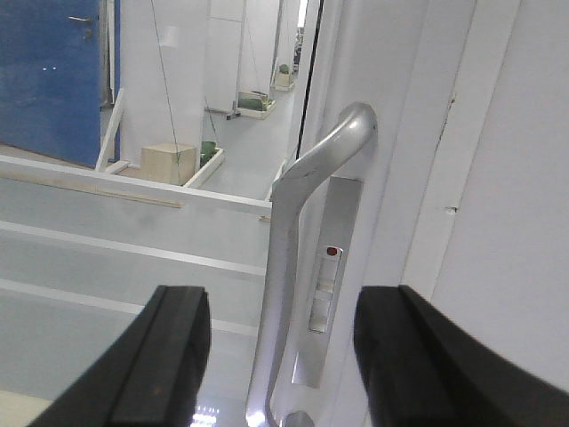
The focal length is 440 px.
Input: Depth of the handle @ x=284, y=240 from the viewer?
A. 10.7 centimeters B. 57.1 centimeters C. 18.7 centimeters D. 32.7 centimeters
Output: D. 32.7 centimeters
Input: Please report the distance between the lens and the spot at pixel x=450, y=270.
A. 77.6 centimeters B. 19.0 centimeters C. 156.8 centimeters D. 38.4 centimeters
Output: D. 38.4 centimeters
Input: What distance separates the spot at pixel x=297, y=404 from the camera?
A. 82.9 centimeters B. 162.7 centimeters C. 42.2 centimeters
Output: C. 42.2 centimeters
Input: Depth estimate for the spot at pixel x=336, y=221, please.
A. 20.5 centimeters B. 37.0 centimeters
Output: B. 37.0 centimeters
Input: What is the direct line distance between the spot at pixel x=509, y=313 and the handle @ x=284, y=240?
A. 22.0 centimeters B. 12.2 centimeters C. 39.5 centimeters
Output: A. 22.0 centimeters
Input: distance camera the spot at pixel x=380, y=171
A. 35.1 centimeters B. 17.2 centimeters
Output: A. 35.1 centimeters
Input: how about the spot at pixel x=509, y=313, is it farther than 60 centimeters from the camera
A. Yes B. No
Output: B. No
Input: How far apart, point to point, are the spot at pixel x=336, y=221 and the spot at pixel x=500, y=276?
A. 8.0 centimeters B. 14.9 centimeters
Output: B. 14.9 centimeters
